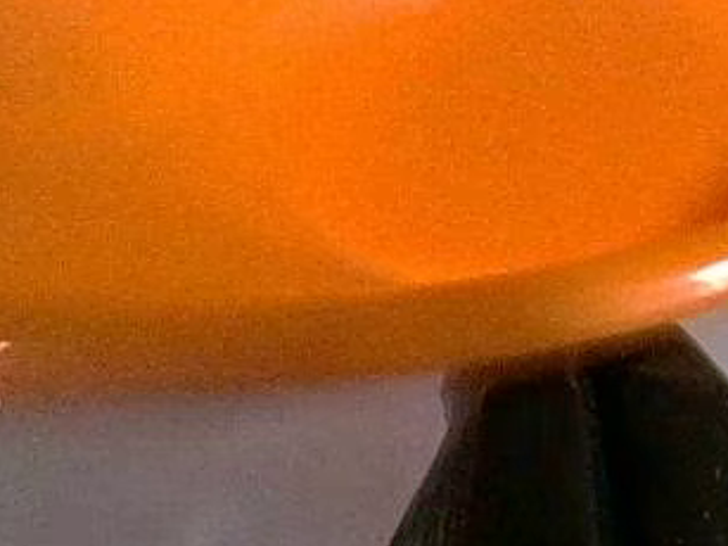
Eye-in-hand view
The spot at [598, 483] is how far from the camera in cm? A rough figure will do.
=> 7
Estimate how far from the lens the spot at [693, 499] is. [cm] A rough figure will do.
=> 6
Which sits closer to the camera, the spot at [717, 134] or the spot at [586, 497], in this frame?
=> spot at [586, 497]
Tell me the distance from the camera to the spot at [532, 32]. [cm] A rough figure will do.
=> 14
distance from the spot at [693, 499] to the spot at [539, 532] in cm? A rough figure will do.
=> 1
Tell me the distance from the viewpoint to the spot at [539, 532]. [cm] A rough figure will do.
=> 6
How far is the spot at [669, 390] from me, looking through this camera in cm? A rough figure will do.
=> 7
